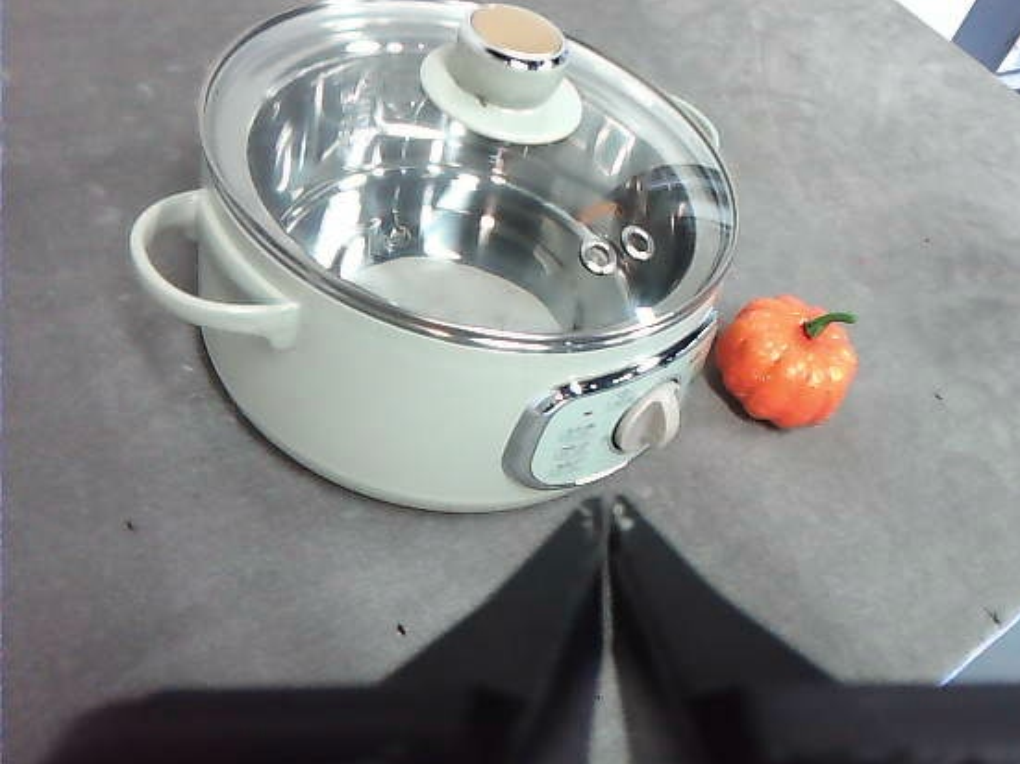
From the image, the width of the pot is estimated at 0.226 m.
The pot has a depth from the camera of 0.311 m.
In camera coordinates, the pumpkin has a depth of 0.479 m.
